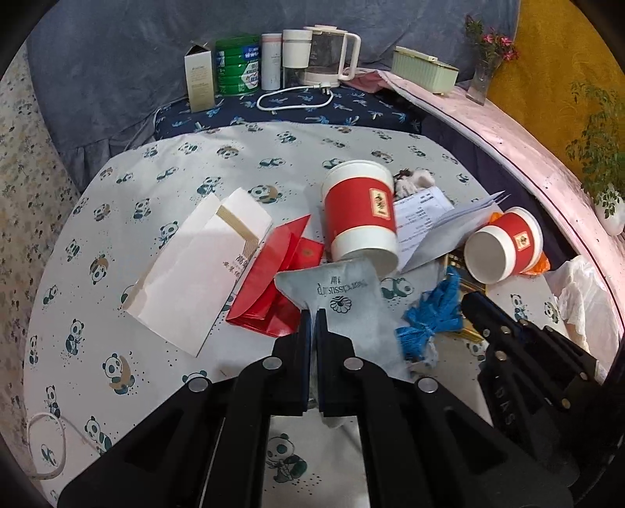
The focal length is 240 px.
Query: Point to a red-banded paper cup, then give the depth in centimetres.
Result: (359, 215), 17.2 centimetres
Query: what depth is the blue crinkled material at (433, 308) at
Tell me briefly.
Result: I'd say 15.8 centimetres.
Query: When you look at this picture and think about how far things are from the camera, which would you say is nearer, the panda-print worktop at (129, 187) or the spot at (339, 285)? Tell me briefly.
Result: The spot at (339, 285), I think.
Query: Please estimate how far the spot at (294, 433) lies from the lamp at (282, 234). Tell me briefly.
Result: I can't spot any lamp.
Query: Estimate, in the real 3D scene, the distance from the spot at (342, 451) to the spot at (247, 147). Tell me briefly.
Result: approx 36.4 centimetres
Query: Is a white paper bag visible? Reply YES or NO.
Result: YES.
